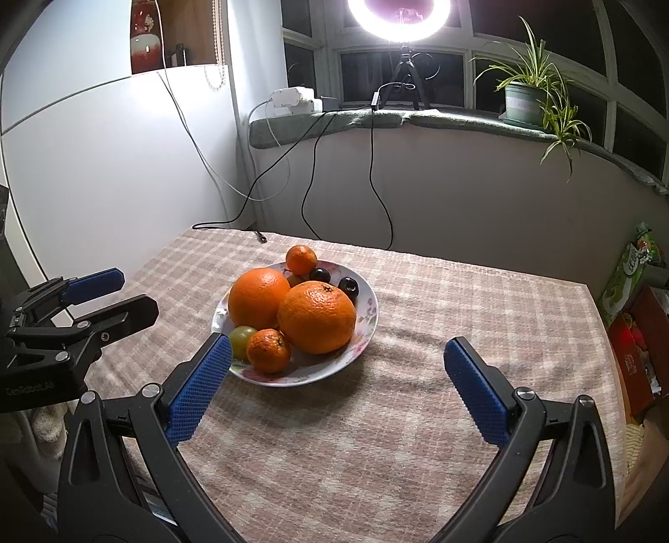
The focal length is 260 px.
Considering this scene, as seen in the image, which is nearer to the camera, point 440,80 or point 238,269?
point 238,269

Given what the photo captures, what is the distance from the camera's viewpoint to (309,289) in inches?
9.22

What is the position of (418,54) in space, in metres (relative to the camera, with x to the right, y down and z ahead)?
(0.406, -1.025, 0.901)

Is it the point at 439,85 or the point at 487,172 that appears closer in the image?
the point at 487,172

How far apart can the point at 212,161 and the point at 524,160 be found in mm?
764

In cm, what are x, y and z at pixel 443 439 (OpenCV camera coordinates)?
(8.8, 14.5, 16.3)

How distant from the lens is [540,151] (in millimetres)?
397

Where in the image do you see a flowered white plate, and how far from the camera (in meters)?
(368, 318), 0.252 meters

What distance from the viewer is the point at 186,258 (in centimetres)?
42.8

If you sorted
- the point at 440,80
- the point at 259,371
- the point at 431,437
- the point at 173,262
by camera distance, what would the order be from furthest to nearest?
the point at 440,80, the point at 173,262, the point at 259,371, the point at 431,437

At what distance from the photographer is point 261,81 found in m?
0.66

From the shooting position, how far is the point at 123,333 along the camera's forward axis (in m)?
0.10

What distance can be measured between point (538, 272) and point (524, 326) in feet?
1.53

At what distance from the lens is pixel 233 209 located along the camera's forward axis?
70.8 centimetres

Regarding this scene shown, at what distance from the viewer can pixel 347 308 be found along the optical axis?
0.23 m

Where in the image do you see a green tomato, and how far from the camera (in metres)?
(241, 337), 0.222 metres

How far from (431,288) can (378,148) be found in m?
0.38

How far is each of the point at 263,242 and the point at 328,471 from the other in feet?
1.23

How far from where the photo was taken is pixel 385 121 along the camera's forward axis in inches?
19.73

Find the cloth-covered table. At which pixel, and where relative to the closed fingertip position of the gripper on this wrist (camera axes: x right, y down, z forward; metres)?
(460, 301), offset (0.153, 0.010, 0.163)
